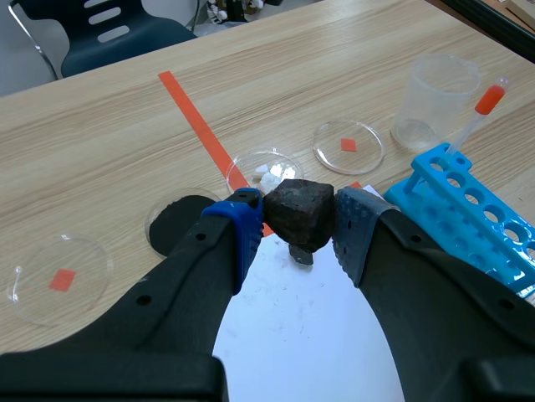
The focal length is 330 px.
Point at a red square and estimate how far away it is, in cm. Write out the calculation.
Pixel: (58, 277)
Endpoints: (57, 290), (67, 269)
Apparent span = √((67 - 57)² + (290 - 269)²) = 23 px
Real span ≈ 2.1 cm
Distance from the camera = focal length × real span / apparent span = 330 × 2.1 / 23 = 30.1 cm
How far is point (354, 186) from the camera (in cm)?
39.3
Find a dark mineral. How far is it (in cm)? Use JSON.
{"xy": [300, 210], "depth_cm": 13.3}
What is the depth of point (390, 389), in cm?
27.3
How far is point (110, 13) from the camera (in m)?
1.03
